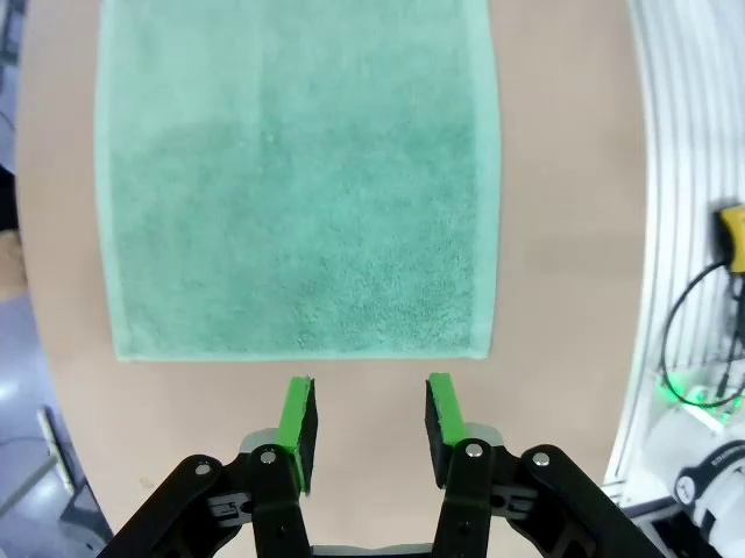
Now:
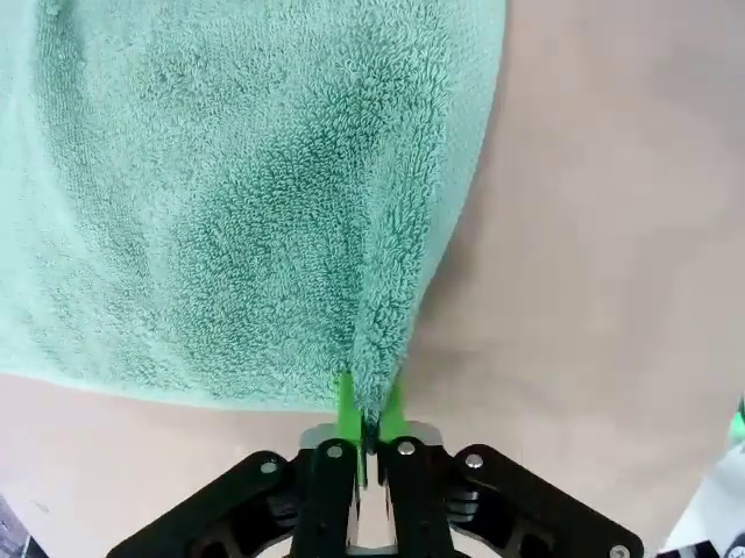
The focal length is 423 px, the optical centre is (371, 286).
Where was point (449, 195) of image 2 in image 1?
[479, 251]
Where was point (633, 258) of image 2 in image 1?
[557, 275]
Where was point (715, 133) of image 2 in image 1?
[596, 216]
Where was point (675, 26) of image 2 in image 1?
[578, 169]
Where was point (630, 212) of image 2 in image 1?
[554, 255]
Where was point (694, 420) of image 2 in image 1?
[605, 359]
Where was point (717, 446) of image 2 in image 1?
[626, 378]
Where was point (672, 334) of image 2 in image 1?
[582, 310]
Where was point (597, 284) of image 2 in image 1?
[542, 287]
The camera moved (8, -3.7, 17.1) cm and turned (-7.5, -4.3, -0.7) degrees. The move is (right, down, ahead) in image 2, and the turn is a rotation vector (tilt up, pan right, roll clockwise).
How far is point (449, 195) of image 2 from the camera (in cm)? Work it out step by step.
Match in image 1: (479, 251)
Lens distortion: small
Without the rotation = (479, 251) rotated by (7.5, 4.3, 0.7) degrees = (517, 194)
Disparity in x = 517 − 449 = 68 px
Pixels from centre = 517 − 371 = 146 px
Depth = (focal length × move right − pixels from centre × move ahead) ÷ disparity = (423 × 8 − 146 × 17.1) ÷ 68 = (3384 − 2496.6) ÷ 68 = 887.4 ÷ 68 = 13.0 cm
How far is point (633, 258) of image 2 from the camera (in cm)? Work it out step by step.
Match in image 1: (557, 275)
Lens distortion: too large to triangulate
Depth by eye ≈ 12.8 cm
